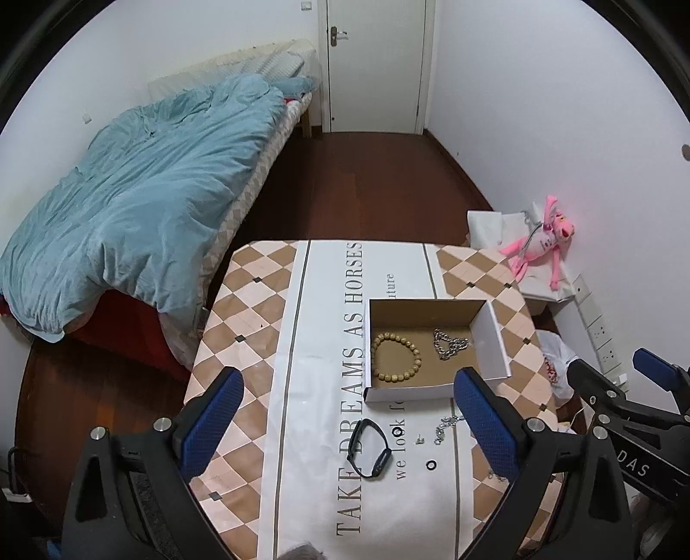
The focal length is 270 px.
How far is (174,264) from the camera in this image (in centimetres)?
37.5

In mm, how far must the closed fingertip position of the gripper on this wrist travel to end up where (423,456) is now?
248

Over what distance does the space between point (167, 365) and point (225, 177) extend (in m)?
0.465

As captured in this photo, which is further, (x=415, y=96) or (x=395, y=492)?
(x=415, y=96)

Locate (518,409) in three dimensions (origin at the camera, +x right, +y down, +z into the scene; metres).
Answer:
(0.254, 0.173, 0.304)

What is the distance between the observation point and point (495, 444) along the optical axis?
6.8 centimetres

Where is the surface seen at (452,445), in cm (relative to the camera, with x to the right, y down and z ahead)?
(13.8, 19.9, 28.5)

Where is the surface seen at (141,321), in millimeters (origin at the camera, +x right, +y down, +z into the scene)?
(-427, 60, 428)

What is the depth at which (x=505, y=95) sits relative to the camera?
844 mm

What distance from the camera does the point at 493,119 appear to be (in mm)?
1024

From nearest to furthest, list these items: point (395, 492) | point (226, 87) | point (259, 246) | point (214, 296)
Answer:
1. point (395, 492)
2. point (259, 246)
3. point (214, 296)
4. point (226, 87)

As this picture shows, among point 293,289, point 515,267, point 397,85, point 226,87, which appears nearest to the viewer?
point 293,289

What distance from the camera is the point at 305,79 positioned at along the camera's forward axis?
1460 mm

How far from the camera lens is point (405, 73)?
63.73 inches

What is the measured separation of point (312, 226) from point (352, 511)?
117.8 centimetres

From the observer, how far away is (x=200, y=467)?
2.49 inches

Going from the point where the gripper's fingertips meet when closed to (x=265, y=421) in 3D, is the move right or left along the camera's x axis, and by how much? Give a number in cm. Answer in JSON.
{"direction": "left", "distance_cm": 10.7}

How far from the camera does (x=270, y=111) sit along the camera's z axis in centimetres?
87.6

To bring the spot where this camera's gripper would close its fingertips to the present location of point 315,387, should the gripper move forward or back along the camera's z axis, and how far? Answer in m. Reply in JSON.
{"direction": "forward", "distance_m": 0.210}

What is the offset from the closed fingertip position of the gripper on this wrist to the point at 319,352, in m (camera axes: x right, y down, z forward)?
(-0.039, 0.050, 0.243)

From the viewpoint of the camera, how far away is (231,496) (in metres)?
0.238

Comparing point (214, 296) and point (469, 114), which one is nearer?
point (214, 296)

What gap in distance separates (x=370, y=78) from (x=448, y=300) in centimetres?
226.0

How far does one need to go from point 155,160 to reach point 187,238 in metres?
0.571

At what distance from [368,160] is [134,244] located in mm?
1701

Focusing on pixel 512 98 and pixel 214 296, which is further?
pixel 512 98

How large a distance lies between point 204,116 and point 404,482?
1.625 m
